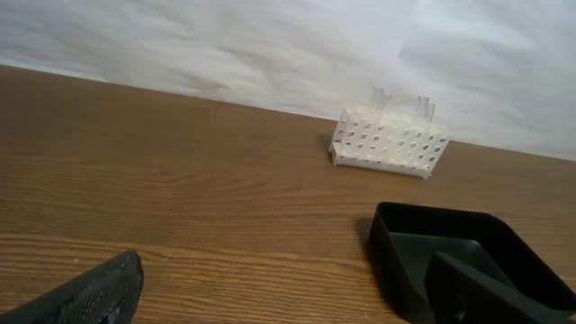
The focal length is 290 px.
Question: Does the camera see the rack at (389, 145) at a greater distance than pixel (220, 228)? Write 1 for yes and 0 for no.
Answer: 1

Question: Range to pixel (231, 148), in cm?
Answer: 47.1 cm.

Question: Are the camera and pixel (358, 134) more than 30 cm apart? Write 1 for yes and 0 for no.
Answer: 1

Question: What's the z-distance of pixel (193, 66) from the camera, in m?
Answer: 0.571 m.

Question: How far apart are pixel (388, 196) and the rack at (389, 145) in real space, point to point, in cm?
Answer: 8.8 cm.

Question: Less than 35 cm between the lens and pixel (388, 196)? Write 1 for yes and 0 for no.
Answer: 0

